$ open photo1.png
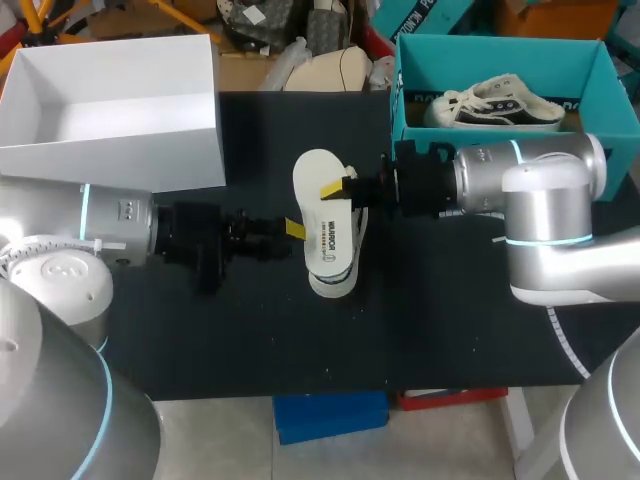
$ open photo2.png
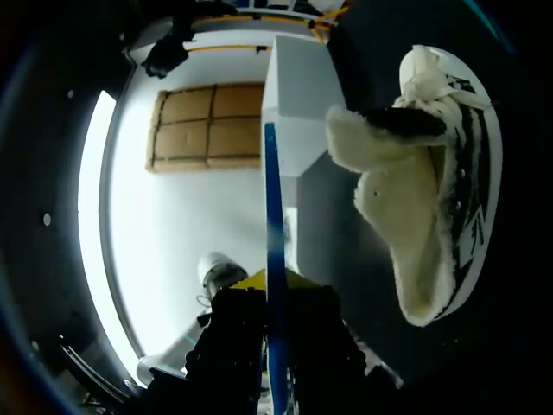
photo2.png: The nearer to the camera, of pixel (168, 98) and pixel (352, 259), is pixel (352, 259).
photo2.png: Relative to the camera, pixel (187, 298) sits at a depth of 1.38 metres.
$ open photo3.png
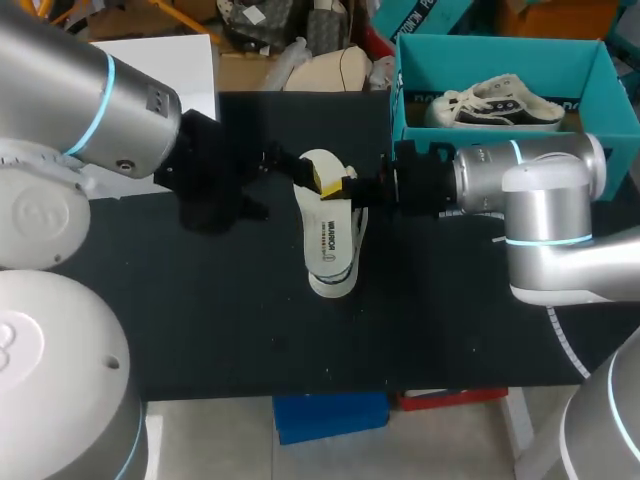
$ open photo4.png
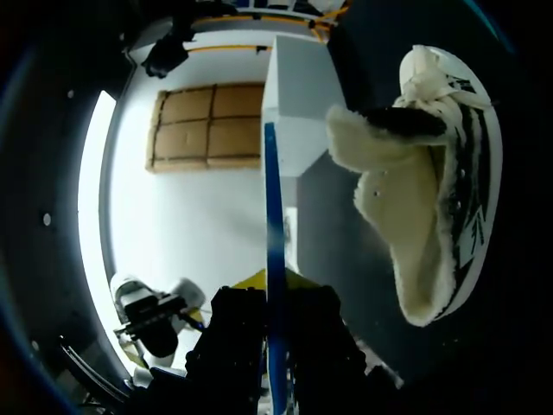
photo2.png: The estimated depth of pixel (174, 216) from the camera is 1.39 metres.
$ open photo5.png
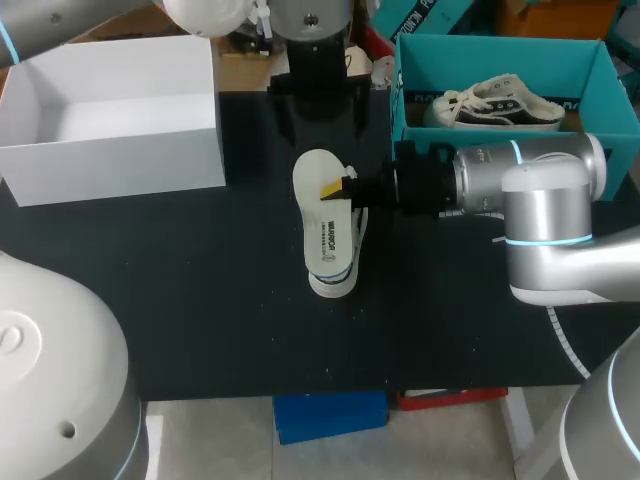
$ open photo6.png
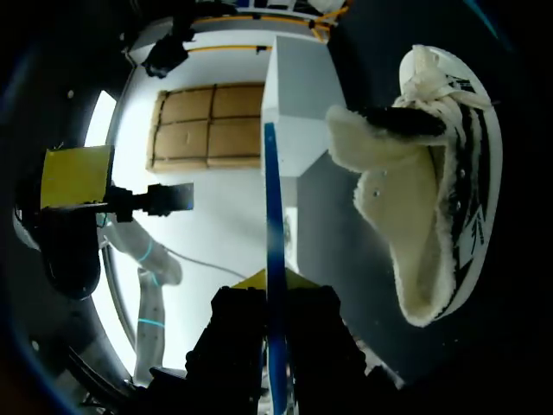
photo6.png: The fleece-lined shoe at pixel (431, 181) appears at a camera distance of 0.12 metres.
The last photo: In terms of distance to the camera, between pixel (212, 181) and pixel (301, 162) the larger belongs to pixel (212, 181).
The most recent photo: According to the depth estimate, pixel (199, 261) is 1.41 metres from the camera.
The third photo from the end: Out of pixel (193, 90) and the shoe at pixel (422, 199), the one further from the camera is pixel (193, 90).
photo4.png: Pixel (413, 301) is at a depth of 0.12 metres.
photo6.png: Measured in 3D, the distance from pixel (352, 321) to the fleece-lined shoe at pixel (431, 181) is 0.30 metres.
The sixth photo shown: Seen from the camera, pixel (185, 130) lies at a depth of 1.33 metres.
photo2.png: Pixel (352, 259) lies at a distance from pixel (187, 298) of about 1.62 metres.
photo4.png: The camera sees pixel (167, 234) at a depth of 1.38 metres.
